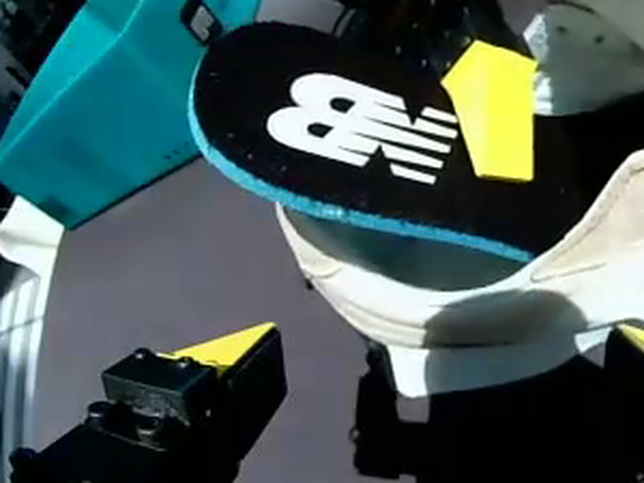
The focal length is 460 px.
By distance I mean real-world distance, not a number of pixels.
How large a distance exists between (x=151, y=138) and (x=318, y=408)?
282 millimetres

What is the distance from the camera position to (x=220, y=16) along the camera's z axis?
43.3 centimetres

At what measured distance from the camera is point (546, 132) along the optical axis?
0.450 ft

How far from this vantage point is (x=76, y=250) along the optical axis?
0.51m

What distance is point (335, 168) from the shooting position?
0.340ft

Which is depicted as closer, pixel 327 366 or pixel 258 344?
pixel 258 344

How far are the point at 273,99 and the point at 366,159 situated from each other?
0.03 meters

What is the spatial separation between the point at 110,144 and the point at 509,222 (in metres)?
0.39

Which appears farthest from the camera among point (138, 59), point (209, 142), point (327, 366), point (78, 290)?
point (78, 290)

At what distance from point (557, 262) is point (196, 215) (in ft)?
1.05

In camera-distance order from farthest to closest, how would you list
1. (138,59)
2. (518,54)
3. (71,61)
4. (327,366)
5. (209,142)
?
(71,61), (138,59), (327,366), (518,54), (209,142)

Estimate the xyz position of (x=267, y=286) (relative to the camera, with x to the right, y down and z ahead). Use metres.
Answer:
(-0.037, 0.030, 0.300)

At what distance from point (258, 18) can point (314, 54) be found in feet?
1.44

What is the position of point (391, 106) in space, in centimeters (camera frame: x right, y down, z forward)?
(1.9, -3.7, 12.0)

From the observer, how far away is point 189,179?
1.354 feet

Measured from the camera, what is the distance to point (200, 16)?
402mm

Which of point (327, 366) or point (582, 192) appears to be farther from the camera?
point (327, 366)

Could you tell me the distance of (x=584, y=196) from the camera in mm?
128

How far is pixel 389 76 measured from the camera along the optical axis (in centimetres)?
12.6

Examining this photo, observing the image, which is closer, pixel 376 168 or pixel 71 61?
pixel 376 168

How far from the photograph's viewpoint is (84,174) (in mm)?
438

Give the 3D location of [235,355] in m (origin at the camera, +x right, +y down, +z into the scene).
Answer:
(-0.019, 0.024, 0.093)

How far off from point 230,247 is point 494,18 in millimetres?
255
